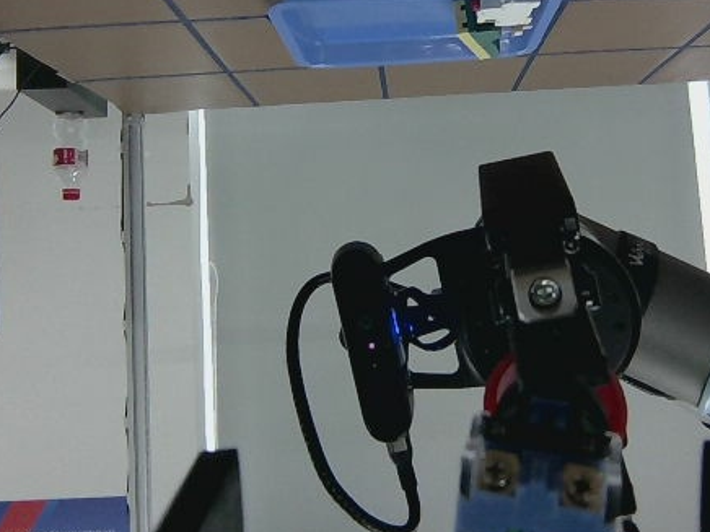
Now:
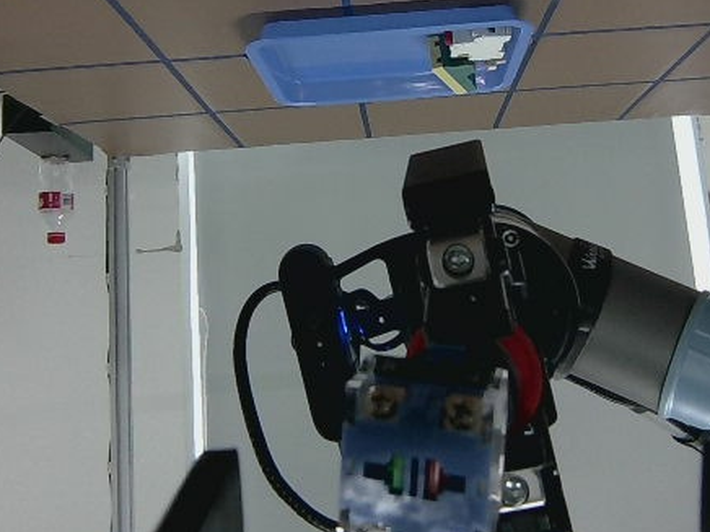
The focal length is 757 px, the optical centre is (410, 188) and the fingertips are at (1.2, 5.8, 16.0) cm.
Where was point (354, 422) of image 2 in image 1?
[468, 495]
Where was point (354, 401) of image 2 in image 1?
[469, 471]
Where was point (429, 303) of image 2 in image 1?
[514, 339]
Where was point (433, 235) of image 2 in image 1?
[515, 264]
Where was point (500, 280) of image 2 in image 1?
[588, 315]
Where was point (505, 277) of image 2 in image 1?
[591, 310]
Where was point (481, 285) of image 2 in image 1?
[569, 320]
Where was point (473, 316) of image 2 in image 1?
[558, 352]
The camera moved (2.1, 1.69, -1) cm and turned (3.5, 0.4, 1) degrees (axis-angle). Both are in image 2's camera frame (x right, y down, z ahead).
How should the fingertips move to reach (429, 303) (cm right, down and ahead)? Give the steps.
Same point in image 1: (514, 339)
Lens distortion: small
With the camera's turn undone = (514, 339) rotated by (-3.5, -0.4, -1) degrees = (513, 386)
Parallax in x = 513 - 429 = 84 px
Pixels from centre = 513 - 410 = 103 px
Depth = (focal length * move right - pixels from centre * move ahead) / parallax = (757 * 2.1 - 103 * (-1)) / 84 = (1589.7 - (-103)) / 84 = 1692.7 / 84 = 20.2 cm
Right of the camera = (x - centre x) * depth / focal length = (429 - 410) * 20.2 / 757 = 0.5 cm
Down from the camera = (y - centre y) * depth / focal length = (303 - 188) * 20.2 / 757 = 3.1 cm
Offset = (right, down, depth) - fingertips = (0.5, 3.1, 20.2) - (1.2, 5.8, 16.0) = (-0.7, -2.7, 4.2) cm
Would the fingertips close on that exact spot? no
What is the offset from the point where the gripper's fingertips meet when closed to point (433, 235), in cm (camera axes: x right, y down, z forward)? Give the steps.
Same point in image 1: (515, 264)
Lens distortion: small
With the camera's turn undone = (515, 264) rotated by (-3.5, -0.4, -1) degrees = (512, 309)
Parallax in x = 512 - 433 = 79 px
Pixels from centre = 512 - 410 = 102 px
Depth = (focal length * move right - pixels from centre * move ahead) / parallax = (757 * 2.1 - 102 * (-1)) / 79 = (1589.7 - (-102)) / 79 = 1691.7 / 79 = 21.4 cm
Right of the camera = (x - centre x) * depth / focal length = (433 - 410) * 21.4 / 757 = 0.7 cm
Down from the camera = (y - centre y) * depth / focal length = (235 - 188) * 21.4 / 757 = 1.3 cm
Offset = (right, down, depth) - fingertips = (0.7, 1.3, 21.4) - (1.2, 5.8, 16.0) = (-0.5, -4.5, 5.4) cm
Would the fingertips close on that exact spot? no
